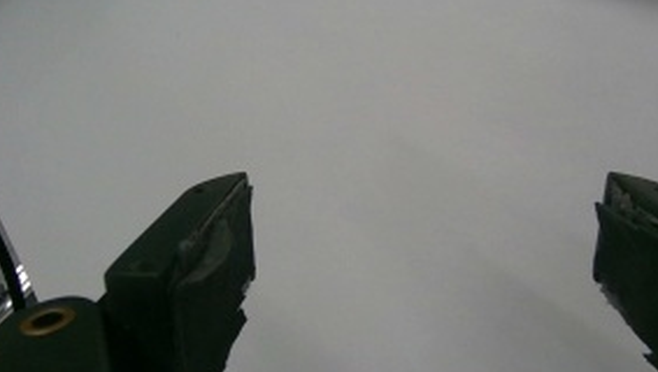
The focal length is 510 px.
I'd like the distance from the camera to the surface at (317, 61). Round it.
approximately 24 centimetres
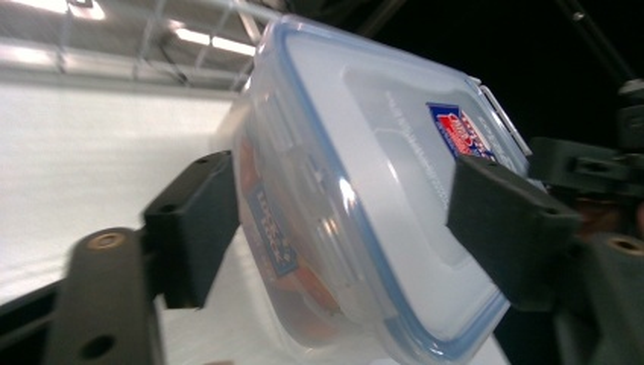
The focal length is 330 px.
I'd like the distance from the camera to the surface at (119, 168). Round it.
approximately 32 centimetres
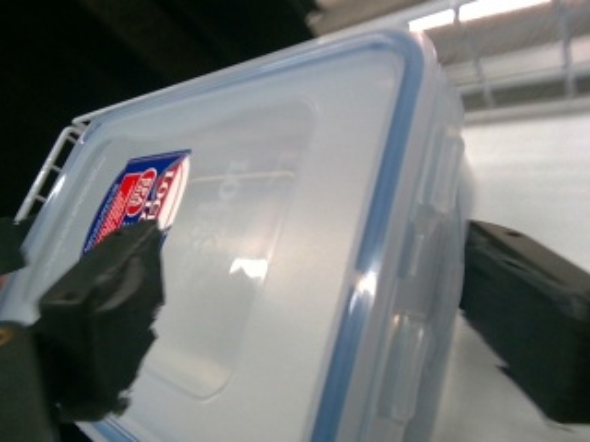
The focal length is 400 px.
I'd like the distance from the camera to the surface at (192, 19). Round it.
approximately 131 centimetres
